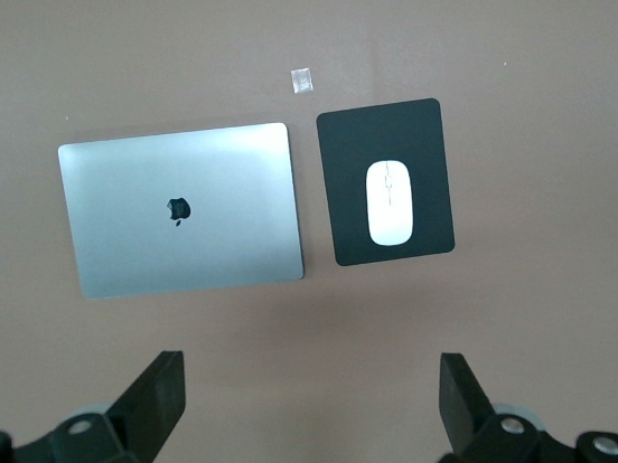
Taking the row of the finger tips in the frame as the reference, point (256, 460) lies below it.
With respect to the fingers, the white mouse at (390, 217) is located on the right.
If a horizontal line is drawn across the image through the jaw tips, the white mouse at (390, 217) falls above it.
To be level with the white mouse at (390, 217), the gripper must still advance 42 centimeters.
